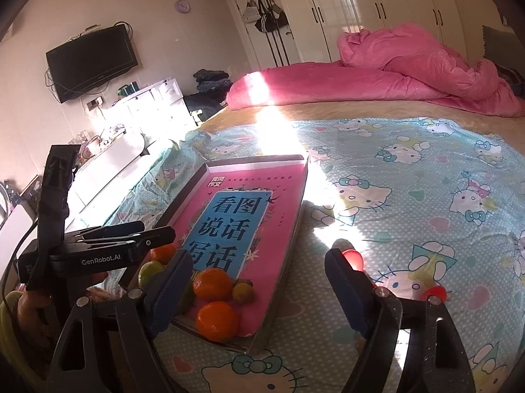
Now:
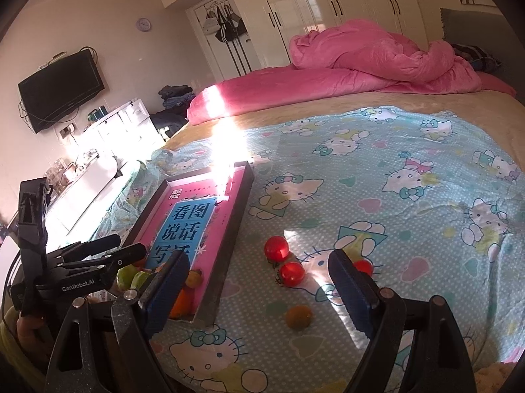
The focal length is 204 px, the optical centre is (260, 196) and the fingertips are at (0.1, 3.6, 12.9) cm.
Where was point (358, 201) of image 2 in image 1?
[429, 219]
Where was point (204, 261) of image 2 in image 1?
[256, 271]
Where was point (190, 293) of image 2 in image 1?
[238, 310]
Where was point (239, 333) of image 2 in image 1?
[299, 362]
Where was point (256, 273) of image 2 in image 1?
[322, 291]
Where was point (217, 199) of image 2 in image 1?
[271, 195]
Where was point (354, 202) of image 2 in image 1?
[425, 219]
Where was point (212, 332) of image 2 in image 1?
[262, 358]
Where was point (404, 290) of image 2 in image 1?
[469, 319]
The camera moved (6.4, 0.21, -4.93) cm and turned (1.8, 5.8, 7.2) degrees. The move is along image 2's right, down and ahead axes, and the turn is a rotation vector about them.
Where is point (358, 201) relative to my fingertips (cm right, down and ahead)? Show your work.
Match in image 1: (429, 219)
Lens distortion: too large to triangulate
Depth ≈ 26.9 cm
Right of the camera ≈ 14.2 cm
Down from the camera ≈ 0.7 cm
From the fingertips = (right, down, depth) - fingertips = (14.2, 0.7, 26.9) - (0.1, 3.6, 12.9) = (14.1, -2.9, 14.0) cm
Is that point where the fingertips would close? no
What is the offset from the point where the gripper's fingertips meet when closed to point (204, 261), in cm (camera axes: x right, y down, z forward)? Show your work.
Match in image 1: (256, 271)
Lens distortion: too large to triangulate
Depth ≈ 27.3 cm
Right of the camera ≈ -8.0 cm
Down from the camera ≈ 9.3 cm
From the fingertips = (right, down, depth) - fingertips = (-8.0, 9.3, 27.3) - (0.1, 3.6, 12.9) = (-8.1, 5.7, 14.4) cm
Is that point where the fingertips would close? no
